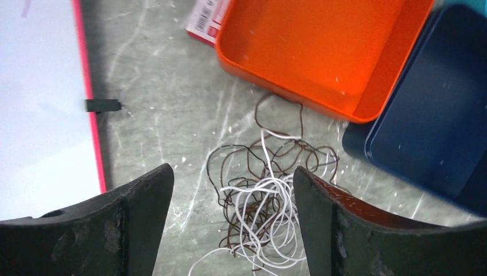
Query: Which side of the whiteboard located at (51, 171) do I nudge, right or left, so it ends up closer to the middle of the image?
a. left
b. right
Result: a
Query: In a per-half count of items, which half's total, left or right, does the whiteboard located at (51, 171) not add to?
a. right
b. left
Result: a
